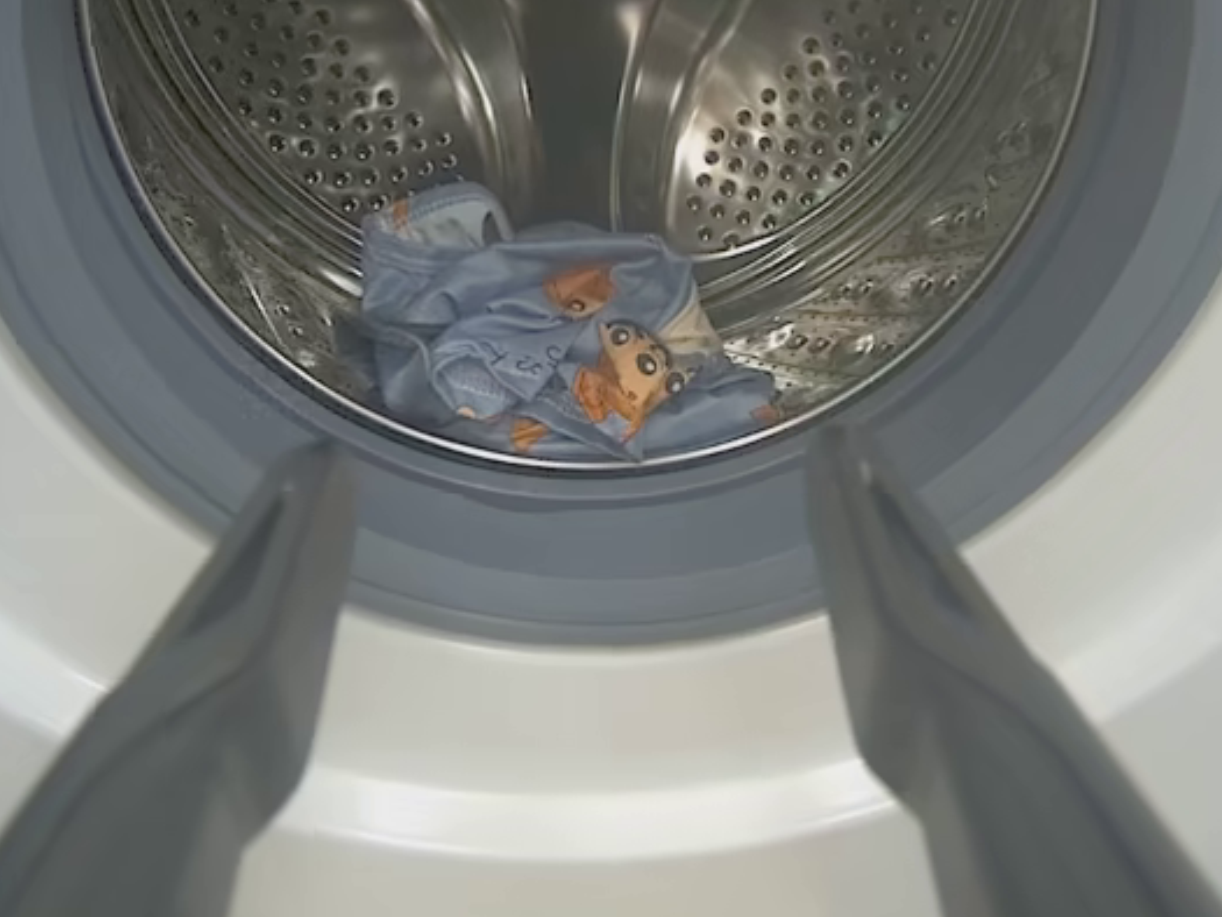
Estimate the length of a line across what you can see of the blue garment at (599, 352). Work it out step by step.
Real size: about 16.7 cm
Endpoints: (364, 282), (773, 404)
Apparent size = sqrt((773 - 364)^2 + (404 - 282)^2) = 427 px
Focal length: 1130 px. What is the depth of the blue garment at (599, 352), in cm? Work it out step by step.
Depth = focal length * real size / apparent size = 1130 * 16.7 / 427 = 44.2 cm
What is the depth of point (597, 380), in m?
0.420
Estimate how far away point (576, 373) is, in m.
0.424
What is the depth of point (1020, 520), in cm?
34.7
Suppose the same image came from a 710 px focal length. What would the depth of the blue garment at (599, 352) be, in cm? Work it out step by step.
Depth = focal length * real size / apparent size = 710 * 16.7 / 427 = 27.8 cm
